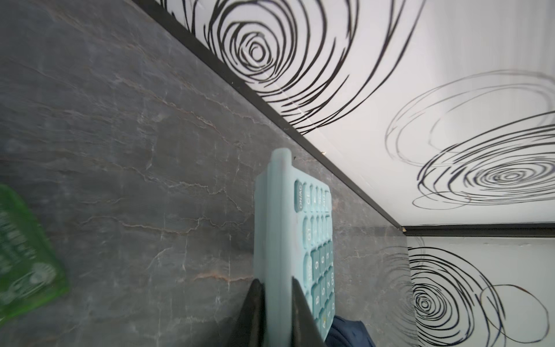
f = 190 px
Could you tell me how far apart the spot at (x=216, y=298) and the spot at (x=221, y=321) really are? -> 0.7 in.
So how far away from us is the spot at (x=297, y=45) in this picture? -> 8.6 in.
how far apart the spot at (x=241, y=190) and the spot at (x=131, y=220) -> 3.6 in.
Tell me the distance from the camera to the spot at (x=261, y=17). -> 7.7 in.
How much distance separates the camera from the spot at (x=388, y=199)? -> 20.7 in.
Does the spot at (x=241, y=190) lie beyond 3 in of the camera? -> Yes.
